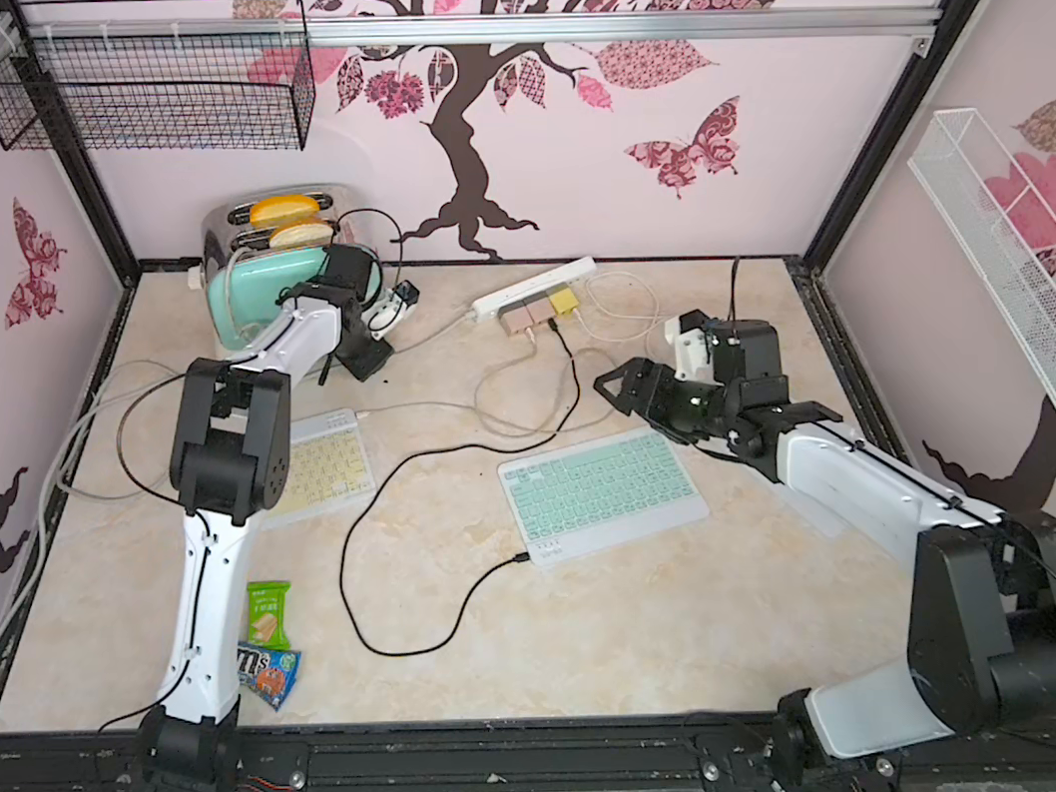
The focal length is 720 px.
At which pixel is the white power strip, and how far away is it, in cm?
(485, 310), 113.0 cm
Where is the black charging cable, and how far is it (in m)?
(562, 341), 1.130 m
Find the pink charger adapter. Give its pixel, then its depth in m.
(519, 321), 1.131 m
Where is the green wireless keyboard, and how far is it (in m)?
(568, 501), 0.954 m
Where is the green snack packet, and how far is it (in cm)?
(268, 605), 86.0 cm
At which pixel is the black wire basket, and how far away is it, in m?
(213, 73), 0.957 m
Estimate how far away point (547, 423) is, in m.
1.033
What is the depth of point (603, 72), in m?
1.023
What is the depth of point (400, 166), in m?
1.133
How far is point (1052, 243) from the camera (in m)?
0.797
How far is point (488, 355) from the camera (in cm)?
112.4
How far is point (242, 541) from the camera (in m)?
0.644
